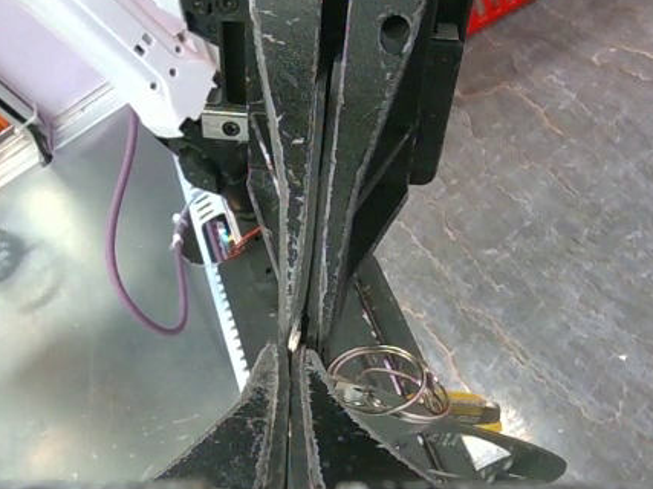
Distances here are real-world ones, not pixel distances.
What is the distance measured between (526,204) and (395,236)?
11.1cm

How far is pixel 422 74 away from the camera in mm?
186

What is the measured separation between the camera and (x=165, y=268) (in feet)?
2.183

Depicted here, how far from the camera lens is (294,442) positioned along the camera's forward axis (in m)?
0.092

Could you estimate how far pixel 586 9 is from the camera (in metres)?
0.608

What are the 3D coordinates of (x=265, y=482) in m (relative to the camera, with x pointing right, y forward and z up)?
(-0.007, 0.075, -0.028)

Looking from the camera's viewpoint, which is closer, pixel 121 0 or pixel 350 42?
pixel 350 42

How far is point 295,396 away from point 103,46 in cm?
41.9

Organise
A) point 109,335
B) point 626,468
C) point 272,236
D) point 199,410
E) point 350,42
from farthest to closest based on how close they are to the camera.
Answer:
point 109,335
point 199,410
point 626,468
point 272,236
point 350,42

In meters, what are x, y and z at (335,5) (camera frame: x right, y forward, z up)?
(0.002, 0.164, 0.058)

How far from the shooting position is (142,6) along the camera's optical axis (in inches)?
19.04

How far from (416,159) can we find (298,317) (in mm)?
80

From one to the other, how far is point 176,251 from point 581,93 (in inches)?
15.82

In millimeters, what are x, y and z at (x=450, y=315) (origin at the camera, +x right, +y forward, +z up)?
(97, 521, -57)

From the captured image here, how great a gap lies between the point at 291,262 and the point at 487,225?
412mm

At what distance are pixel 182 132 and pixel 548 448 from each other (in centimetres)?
35.1

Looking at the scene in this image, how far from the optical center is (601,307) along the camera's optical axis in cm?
47.8

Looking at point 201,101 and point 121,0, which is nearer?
point 121,0

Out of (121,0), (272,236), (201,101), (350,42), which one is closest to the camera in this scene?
(350,42)

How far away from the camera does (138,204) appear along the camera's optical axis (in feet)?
2.388

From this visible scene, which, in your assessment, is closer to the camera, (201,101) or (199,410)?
(201,101)

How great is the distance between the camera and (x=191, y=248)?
664 millimetres

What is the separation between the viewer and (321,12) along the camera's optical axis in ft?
0.528
